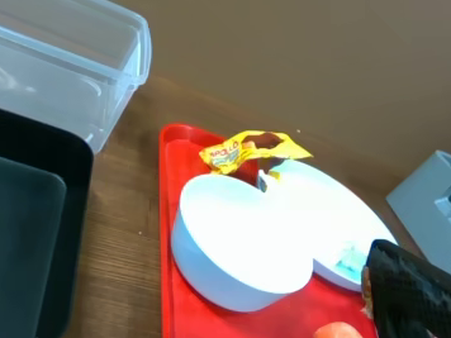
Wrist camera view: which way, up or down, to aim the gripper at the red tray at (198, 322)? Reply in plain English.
In this camera frame, the fingers aim at the red tray once they move down.
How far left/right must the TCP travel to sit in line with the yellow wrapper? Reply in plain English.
The arm's lateral step to align the jaws with the yellow wrapper is 9.0cm right.
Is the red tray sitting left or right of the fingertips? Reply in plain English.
Measured against the claw, the red tray lies right.
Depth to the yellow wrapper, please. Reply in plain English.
Measured from the camera, the yellow wrapper is 43.6cm away.
